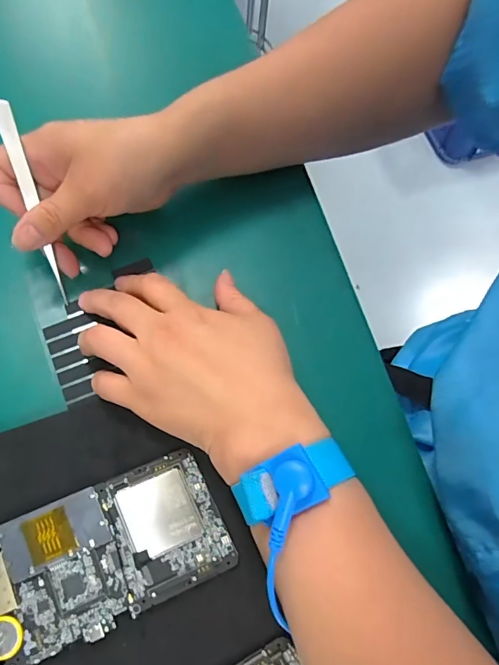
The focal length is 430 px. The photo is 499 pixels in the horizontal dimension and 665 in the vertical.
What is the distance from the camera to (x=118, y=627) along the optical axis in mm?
197

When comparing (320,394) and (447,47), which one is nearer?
(320,394)

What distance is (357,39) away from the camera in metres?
0.321

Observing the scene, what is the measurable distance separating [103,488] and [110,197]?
0.584 feet

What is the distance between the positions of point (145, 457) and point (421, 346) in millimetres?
283

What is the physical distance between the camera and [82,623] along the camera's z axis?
19.4 cm

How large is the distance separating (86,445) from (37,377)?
0.219ft

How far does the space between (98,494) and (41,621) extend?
0.071 meters

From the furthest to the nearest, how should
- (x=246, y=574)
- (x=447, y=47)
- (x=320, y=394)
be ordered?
(x=447, y=47) > (x=320, y=394) > (x=246, y=574)

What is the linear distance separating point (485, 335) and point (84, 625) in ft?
0.868

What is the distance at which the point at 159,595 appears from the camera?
0.687 feet

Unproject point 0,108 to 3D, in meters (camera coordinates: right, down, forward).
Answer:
(-0.151, -0.129, 0.254)

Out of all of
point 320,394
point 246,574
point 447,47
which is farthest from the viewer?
point 447,47

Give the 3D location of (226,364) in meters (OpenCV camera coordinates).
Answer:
(-0.016, 0.020, 0.228)

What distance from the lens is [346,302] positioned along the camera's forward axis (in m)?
0.324

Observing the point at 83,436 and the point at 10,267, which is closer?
the point at 83,436

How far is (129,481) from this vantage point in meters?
0.231

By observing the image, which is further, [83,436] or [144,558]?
[83,436]

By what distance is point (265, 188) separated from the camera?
0.348 m

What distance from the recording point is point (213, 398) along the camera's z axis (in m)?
0.218

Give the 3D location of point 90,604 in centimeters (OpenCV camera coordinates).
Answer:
(-8.7, 14.7, 19.9)

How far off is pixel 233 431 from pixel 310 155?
233mm

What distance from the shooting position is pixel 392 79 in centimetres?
34.3
